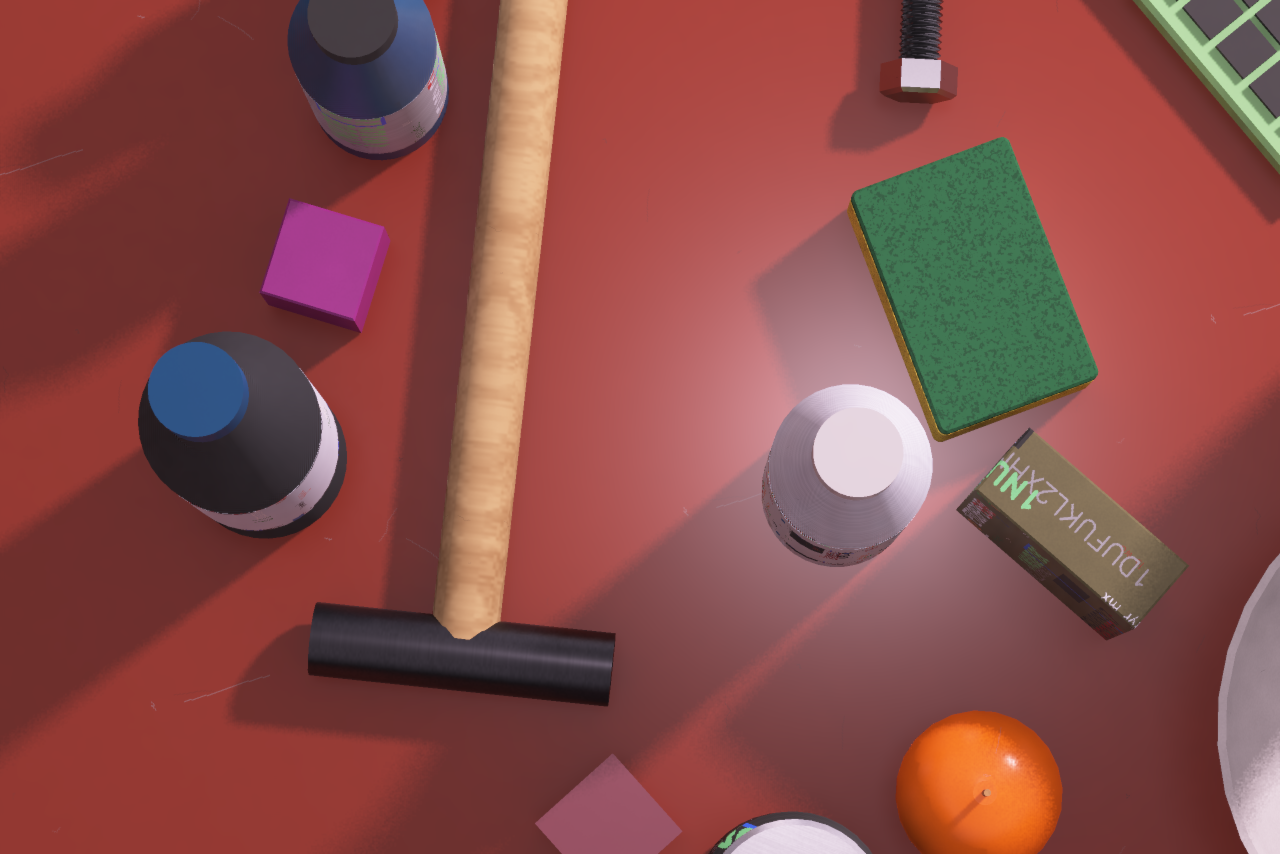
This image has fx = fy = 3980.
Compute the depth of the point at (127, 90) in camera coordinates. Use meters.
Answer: 1.49 metres
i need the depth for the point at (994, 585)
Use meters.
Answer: 1.47 metres
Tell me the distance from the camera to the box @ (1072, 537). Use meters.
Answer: 1.38 metres
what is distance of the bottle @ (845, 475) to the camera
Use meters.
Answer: 1.32 metres
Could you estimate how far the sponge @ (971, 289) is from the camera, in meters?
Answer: 1.45 metres
